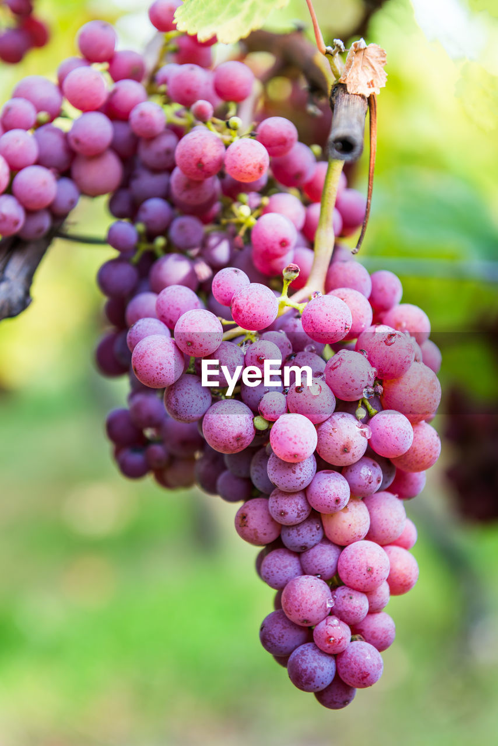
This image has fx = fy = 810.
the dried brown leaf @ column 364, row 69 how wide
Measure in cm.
approx. 1.0 cm
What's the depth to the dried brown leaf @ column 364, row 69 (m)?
approx. 0.194 m
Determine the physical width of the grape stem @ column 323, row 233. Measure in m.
approx. 0.005 m
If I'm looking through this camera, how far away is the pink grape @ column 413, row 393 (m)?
approx. 0.201 m
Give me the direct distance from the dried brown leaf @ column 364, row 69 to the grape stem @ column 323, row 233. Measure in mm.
approx. 44 mm
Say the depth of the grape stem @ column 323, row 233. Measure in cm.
approx. 21.9 cm
